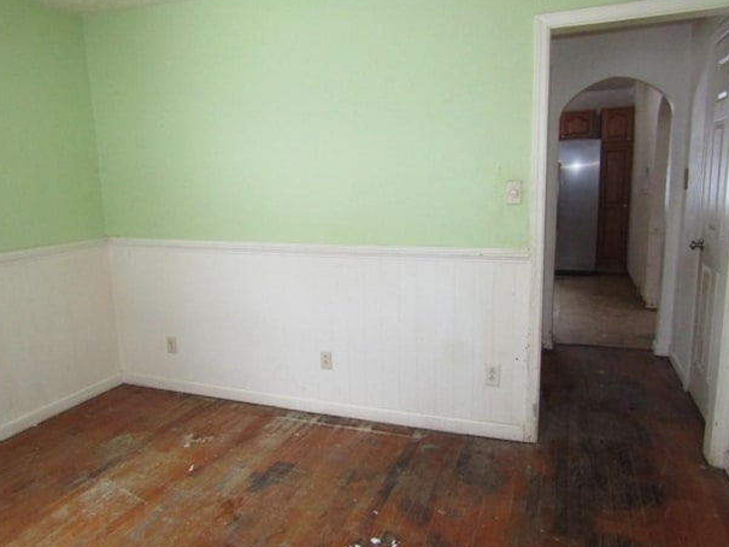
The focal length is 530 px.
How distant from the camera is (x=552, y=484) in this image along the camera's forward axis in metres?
2.35

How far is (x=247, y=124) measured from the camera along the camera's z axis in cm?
299

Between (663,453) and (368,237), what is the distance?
1816 millimetres

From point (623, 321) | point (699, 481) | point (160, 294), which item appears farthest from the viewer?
point (623, 321)

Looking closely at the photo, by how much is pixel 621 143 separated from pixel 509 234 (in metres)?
5.28

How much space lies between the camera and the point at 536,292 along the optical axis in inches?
102

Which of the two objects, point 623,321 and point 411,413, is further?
point 623,321

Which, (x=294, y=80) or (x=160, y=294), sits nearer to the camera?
(x=294, y=80)

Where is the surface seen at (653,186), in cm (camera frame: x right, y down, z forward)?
(289, -87, 529)

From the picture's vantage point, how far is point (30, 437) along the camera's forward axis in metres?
2.89

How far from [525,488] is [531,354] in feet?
2.12

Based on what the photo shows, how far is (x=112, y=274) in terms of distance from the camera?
139 inches

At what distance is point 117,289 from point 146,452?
51.1 inches

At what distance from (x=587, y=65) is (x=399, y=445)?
3001 millimetres

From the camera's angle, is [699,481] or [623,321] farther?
[623,321]

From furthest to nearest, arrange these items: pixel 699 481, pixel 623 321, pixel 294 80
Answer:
pixel 623 321 → pixel 294 80 → pixel 699 481

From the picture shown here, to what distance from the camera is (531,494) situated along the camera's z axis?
2.28 metres

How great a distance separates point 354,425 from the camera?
294 centimetres

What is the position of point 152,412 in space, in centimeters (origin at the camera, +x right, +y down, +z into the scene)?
(-129, 85, 319)

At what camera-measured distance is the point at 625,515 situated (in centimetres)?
212

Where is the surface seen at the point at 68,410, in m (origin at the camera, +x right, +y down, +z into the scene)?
(-1.83, 0.84, 3.22)

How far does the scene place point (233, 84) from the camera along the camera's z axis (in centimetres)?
298

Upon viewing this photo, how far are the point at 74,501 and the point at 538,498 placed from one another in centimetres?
202
